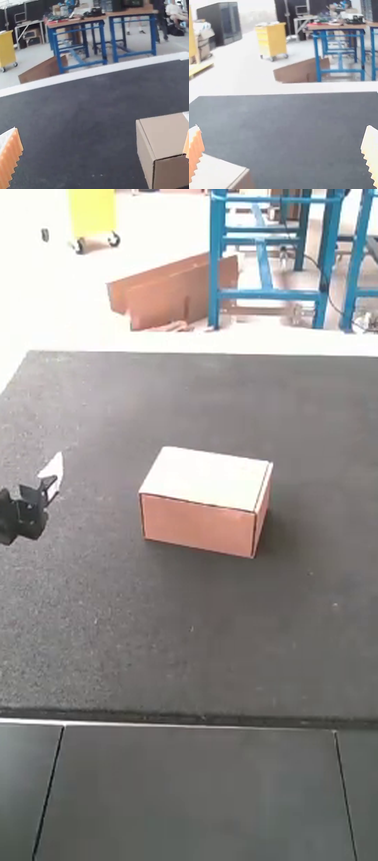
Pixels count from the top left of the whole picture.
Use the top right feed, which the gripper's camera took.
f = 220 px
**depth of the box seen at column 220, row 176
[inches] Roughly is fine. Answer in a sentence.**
The camera sees the box seen at column 220, row 176 at a depth of 15 in.

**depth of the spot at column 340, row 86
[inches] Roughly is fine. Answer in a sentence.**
The camera sees the spot at column 340, row 86 at a depth of 40 in.

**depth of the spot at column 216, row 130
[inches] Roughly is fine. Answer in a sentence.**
The camera sees the spot at column 216, row 130 at a depth of 29 in.

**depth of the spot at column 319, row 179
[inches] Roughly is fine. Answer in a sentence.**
The camera sees the spot at column 319, row 179 at a depth of 18 in.

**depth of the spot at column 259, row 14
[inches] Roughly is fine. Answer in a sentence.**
The camera sees the spot at column 259, row 14 at a depth of 284 in.

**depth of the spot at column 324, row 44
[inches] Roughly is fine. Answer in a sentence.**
The camera sees the spot at column 324, row 44 at a depth of 140 in.

